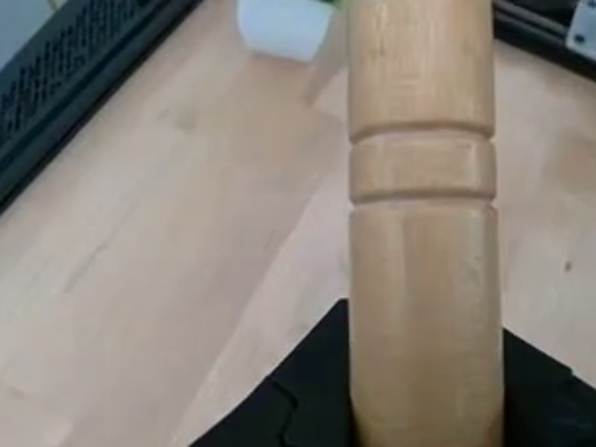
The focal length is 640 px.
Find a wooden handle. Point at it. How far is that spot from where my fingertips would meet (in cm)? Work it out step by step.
Where the fingertips would meet: pixel (389, 319), depth ≈ 11.0 cm
Wooden handle: pixel (428, 336), depth ≈ 5.9 cm
Forward = object depth - fingertip depth = 5.9 - 11.0 = -5.1 cm
Right of the fingertips ≈ -0.1 cm
Down from the fingertips ≈ -0.7 cm
Total distance = √(forward² + right² + down²) = √((-5.1)² + (-0.1)² + (-0.7)²) = 5.1 cm
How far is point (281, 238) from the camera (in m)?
0.405
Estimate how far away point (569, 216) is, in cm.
45.2
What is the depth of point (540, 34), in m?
0.534
